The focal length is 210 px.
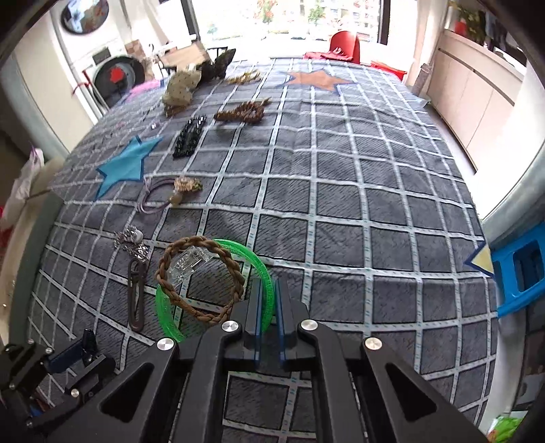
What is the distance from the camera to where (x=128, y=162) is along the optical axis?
0.227m

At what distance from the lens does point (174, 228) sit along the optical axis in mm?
165

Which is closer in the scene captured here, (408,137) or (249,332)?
(249,332)

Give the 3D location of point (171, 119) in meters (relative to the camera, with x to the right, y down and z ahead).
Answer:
(-0.148, -0.175, 0.267)

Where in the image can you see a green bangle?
[164, 303]

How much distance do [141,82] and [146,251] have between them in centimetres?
198.1

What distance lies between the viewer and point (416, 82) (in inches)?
42.10

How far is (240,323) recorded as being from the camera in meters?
0.080

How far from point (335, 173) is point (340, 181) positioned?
1.0 centimetres

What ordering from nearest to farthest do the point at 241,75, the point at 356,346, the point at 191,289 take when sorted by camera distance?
the point at 356,346
the point at 191,289
the point at 241,75

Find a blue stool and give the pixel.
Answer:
[521,269]

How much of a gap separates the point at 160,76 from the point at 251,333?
226.8 centimetres

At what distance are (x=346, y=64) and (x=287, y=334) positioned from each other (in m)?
0.544

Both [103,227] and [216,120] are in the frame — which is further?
[216,120]

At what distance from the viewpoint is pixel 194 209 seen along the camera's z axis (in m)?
0.172

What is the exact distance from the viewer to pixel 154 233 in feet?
0.544

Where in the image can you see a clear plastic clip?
[186, 264]

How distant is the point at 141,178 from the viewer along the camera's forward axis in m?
0.205

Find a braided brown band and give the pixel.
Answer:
(201, 310)

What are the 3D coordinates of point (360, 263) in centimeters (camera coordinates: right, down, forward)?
(6.6, 2.2, 13.6)

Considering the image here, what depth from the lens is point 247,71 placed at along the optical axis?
0.346m
